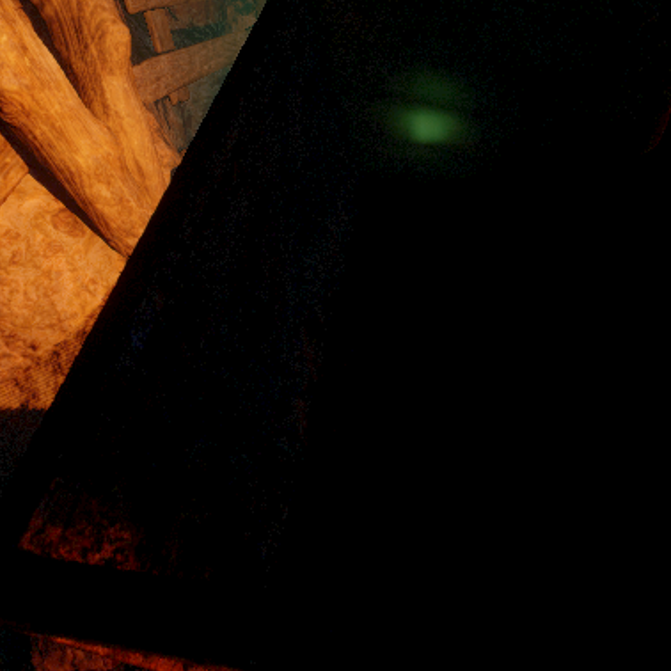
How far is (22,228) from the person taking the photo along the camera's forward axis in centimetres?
263

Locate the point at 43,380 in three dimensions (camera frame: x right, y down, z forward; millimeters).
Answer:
(-1371, 180, 2761)

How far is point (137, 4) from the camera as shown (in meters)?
3.35

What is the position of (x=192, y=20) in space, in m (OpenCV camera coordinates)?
(-1.37, -3.05, 5.07)

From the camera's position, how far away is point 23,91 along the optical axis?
7.34 ft

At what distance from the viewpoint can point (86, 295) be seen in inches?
113

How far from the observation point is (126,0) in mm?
3269

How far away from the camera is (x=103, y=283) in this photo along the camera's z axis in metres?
2.94

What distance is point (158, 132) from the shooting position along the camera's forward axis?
3397 mm

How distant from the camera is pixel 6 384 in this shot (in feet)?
8.99

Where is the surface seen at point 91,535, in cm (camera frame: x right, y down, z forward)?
(-29, 23, 73)

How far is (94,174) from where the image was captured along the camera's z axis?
2.68 meters

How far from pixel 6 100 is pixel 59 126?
26 cm
